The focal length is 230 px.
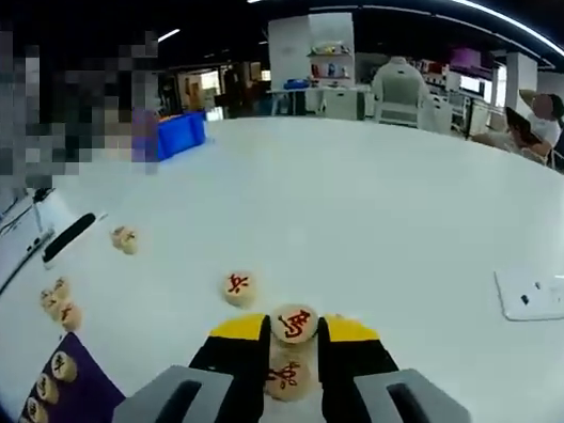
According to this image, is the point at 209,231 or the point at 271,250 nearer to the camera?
the point at 271,250

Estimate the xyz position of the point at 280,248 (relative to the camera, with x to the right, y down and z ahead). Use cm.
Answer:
(-0.2, 3.3, 19.9)

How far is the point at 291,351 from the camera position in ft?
0.360

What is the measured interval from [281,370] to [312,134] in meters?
0.496

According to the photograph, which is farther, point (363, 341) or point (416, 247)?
point (416, 247)

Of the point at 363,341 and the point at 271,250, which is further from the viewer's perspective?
the point at 271,250

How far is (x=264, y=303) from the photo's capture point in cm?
15.2

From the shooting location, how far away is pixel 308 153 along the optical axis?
1.304ft

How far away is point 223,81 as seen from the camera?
180.14 inches

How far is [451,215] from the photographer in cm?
21.0

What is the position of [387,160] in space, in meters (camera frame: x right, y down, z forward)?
(0.180, -0.088, 0.349)

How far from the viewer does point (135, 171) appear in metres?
0.437

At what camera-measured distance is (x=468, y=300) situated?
120mm

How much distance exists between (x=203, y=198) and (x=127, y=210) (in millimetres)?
130

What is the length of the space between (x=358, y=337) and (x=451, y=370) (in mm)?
87

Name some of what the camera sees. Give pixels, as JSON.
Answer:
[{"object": "white power strip", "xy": [561, 293]}, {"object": "purple chessboard mat", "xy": [64, 391]}]

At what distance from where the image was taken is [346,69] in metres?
2.835

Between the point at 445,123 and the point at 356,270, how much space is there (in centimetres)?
281.0
